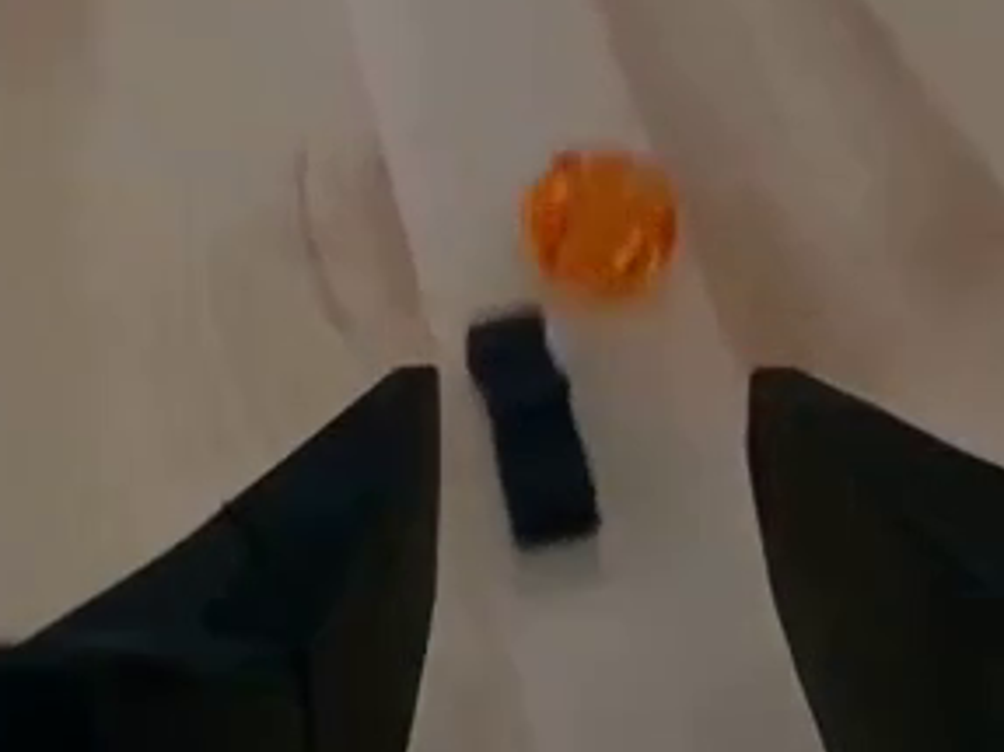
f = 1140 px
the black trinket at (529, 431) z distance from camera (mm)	152
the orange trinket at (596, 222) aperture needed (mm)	24
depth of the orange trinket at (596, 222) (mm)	173
